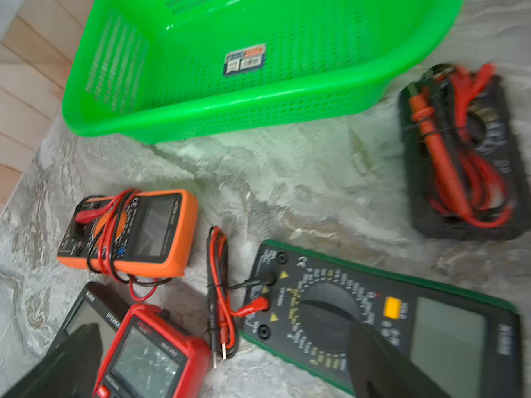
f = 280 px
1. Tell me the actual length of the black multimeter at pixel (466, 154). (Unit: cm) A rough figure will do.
12cm
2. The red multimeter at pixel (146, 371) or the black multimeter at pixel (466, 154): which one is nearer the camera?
The black multimeter
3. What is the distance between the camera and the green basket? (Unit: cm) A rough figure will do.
17cm
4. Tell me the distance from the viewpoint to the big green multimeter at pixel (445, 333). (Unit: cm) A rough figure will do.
17cm
